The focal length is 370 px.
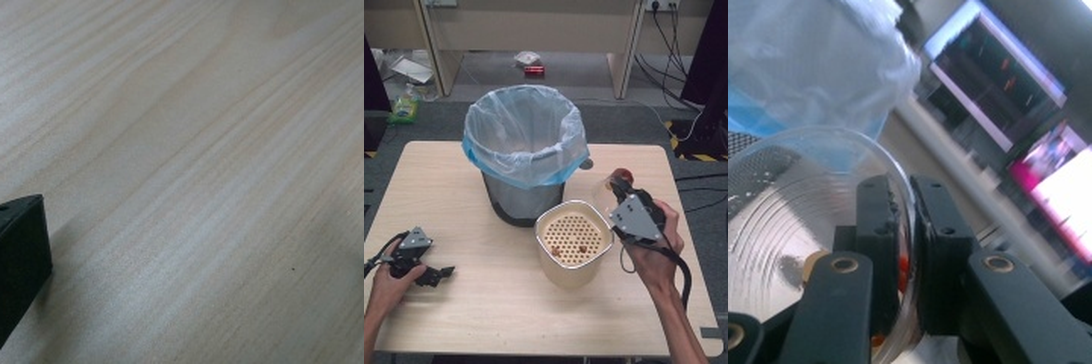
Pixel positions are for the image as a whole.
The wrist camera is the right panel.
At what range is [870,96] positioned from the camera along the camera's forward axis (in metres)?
0.203

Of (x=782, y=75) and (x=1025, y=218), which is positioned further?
(x=1025, y=218)

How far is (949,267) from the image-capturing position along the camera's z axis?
78 mm

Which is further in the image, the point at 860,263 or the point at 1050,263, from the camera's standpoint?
the point at 1050,263

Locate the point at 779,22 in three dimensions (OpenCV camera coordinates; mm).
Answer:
(-58, -70, 155)

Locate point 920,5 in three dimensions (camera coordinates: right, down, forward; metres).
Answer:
(0.052, -0.914, 1.911)

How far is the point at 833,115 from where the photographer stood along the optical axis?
199 millimetres

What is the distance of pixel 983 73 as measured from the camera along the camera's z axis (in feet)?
6.179

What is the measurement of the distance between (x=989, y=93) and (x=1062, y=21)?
18.25 inches

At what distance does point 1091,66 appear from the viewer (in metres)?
1.830

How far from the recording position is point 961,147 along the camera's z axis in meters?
1.758

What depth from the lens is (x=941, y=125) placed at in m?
1.759

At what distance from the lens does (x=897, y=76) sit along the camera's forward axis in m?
0.206

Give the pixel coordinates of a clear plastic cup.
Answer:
[785, 248]

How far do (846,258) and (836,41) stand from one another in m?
0.131

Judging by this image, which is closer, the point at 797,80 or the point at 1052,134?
the point at 797,80

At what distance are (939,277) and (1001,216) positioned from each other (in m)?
1.518

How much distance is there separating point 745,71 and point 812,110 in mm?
39
